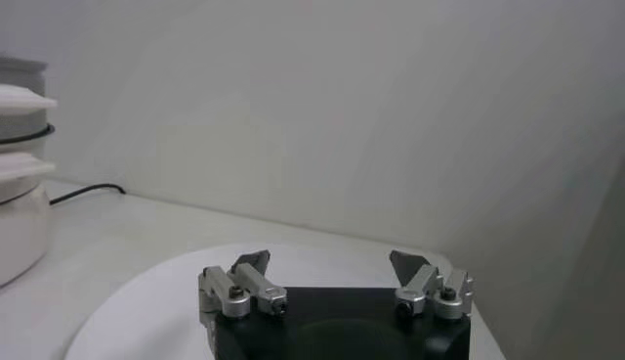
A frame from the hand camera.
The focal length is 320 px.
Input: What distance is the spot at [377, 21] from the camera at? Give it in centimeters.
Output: 47.3 cm
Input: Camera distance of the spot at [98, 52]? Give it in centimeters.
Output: 55.6 cm
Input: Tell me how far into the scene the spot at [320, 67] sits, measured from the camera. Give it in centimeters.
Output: 50.1 cm
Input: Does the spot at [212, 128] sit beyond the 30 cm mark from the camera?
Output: Yes
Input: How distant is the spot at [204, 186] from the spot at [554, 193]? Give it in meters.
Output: 0.584 m
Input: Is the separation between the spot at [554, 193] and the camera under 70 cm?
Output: Yes
